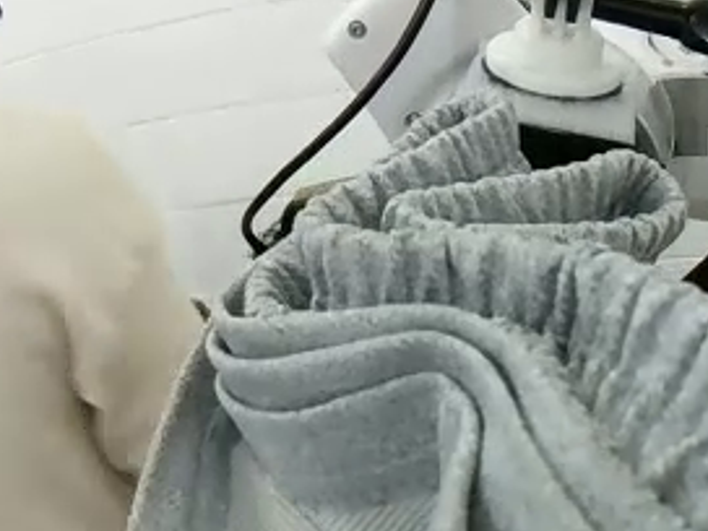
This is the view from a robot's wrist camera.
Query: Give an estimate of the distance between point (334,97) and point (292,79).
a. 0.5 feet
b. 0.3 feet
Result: b
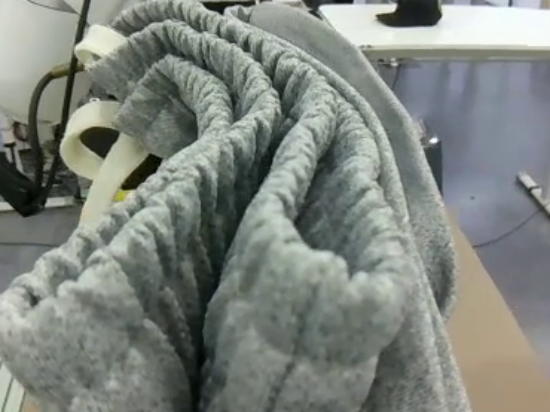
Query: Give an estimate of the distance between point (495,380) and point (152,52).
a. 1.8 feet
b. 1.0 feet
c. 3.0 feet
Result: a
